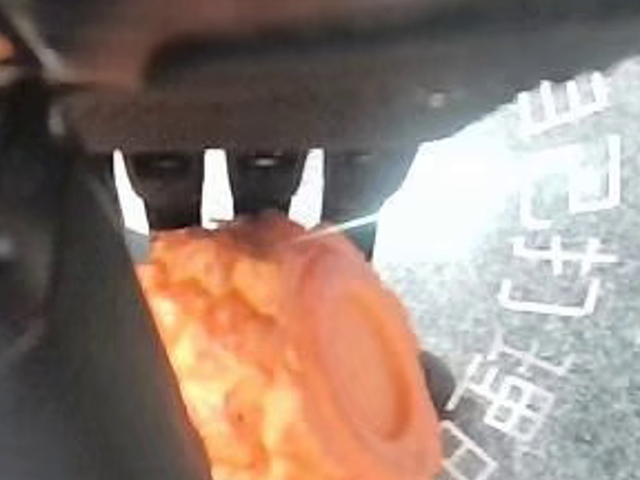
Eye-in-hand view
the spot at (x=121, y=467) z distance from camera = 5.6 centimeters
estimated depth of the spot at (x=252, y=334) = 11.6 centimeters
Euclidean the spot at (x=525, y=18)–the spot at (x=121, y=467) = 4.8 centimeters
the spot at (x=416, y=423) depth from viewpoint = 13.7 centimeters
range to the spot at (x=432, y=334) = 18.4 centimeters
